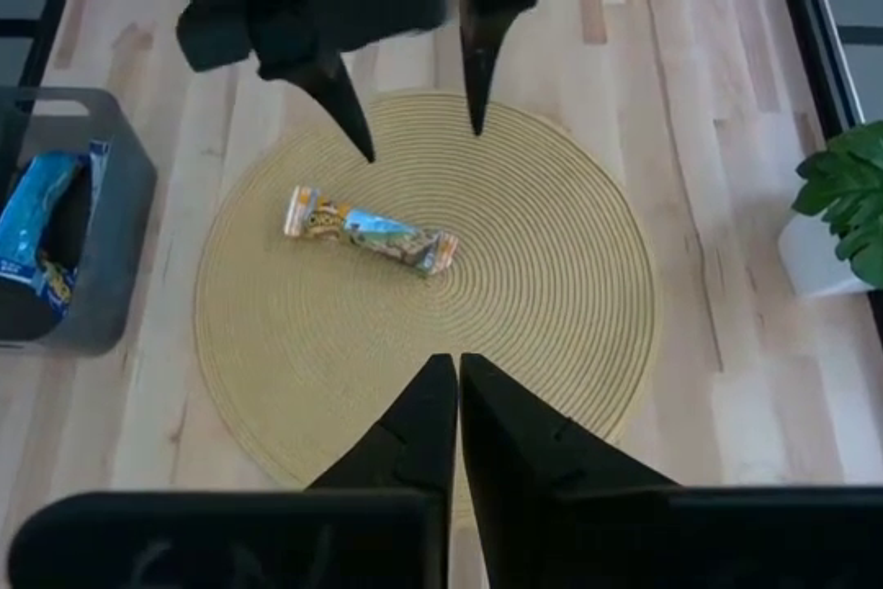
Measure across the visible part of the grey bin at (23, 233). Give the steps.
True size ~ 19.7 cm
Edges: (17, 345), (32, 89)
Apparent size = sqrt((32 - 17)**2 + (345 - 89)**2) = 256 px
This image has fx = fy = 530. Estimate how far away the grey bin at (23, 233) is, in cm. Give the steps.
Depth = focal length * true size / apparent size = 530 * 19.7 / 256 = 40.8 cm
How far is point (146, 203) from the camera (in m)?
0.443
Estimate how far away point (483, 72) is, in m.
0.260
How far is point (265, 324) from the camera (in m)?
0.414
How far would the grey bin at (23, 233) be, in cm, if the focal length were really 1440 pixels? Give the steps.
Depth = focal length * true size / apparent size = 1440 * 19.7 / 256 = 110.8 cm
